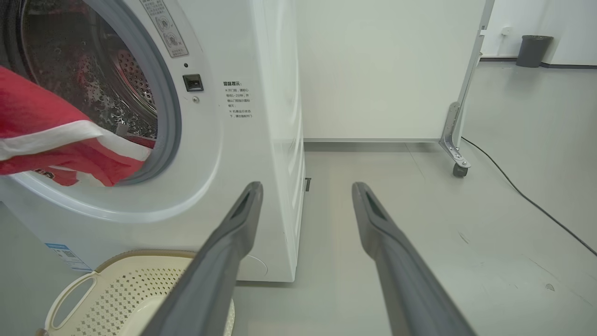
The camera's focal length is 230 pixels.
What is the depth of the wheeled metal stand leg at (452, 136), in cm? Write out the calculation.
Physical size ≈ 25.2 cm
Edges: (448, 113), (459, 176)
Size in the image = sqrt((459 - 448)^2 + (176 - 113)^2) = 64 px
Depth = focal length * physical size / size in the image = 230 * 25.2 / 64 = 90.6 cm
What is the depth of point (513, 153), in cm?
93.7
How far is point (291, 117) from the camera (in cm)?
50.3
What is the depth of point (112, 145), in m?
0.281
